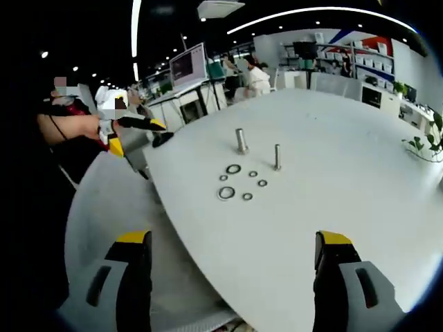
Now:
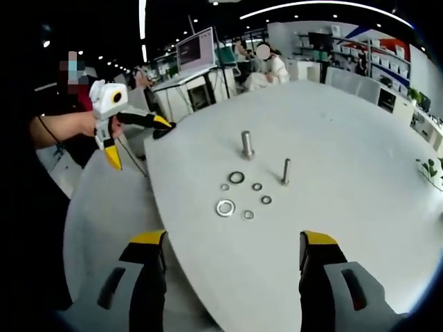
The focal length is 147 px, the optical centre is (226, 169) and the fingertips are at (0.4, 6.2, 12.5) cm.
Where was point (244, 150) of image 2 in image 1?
[239, 147]
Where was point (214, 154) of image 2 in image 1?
[212, 153]
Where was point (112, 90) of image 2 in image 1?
[115, 94]
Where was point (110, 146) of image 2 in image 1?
[114, 138]
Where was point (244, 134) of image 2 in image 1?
[238, 131]
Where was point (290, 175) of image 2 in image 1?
[281, 161]
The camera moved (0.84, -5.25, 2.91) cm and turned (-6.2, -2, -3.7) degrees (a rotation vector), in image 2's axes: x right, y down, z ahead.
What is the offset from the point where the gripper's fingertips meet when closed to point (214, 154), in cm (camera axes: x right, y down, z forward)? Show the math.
Same point in image 1: (212, 153)
Lens distortion: small
With the camera's turn undone = (212, 153) rotated by (6.2, 2, 3.7) degrees = (219, 136)
Disparity in y = 136 - 154 = -18 px
Pixels from centre = 136 - 169 = -33 px
Depth = (focal length * move down - pixels from centre * move ahead) / disparity = (147 * (-5.25) - (-33) * 2.91) / (-18) = (-771.75 - (-96.03)) / (-18) = -675.72 / (-18) = 37.5 cm
Right of the camera = (x - centre x) * depth / focal length = (214 - 226) * 37.5 / 147 = -3.1 cm
Down from the camera = (y - centre y) * depth / focal length = (154 - 169) * 37.5 / 147 = -3.8 cm
Offset = (right, down, depth) - fingertips = (-3.1, -3.8, 37.5) - (0.4, 6.2, 12.5) = (-3.5, -10.0, 25.0) cm
Would closing now pinch that exact spot? no
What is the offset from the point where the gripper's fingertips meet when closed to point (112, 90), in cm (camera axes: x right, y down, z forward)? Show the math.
Same point in image 1: (115, 94)
Lens distortion: too large to triangulate
Depth: about 15.5 cm
Right of the camera: about -18.2 cm
Down from the camera: about -12.7 cm
Offset = (right, down, depth) - fingertips = (-18.2, -12.7, 15.5) - (0.4, 6.2, 12.5) = (-18.6, -18.9, 3.0) cm
Would closing now pinch that exact spot? no
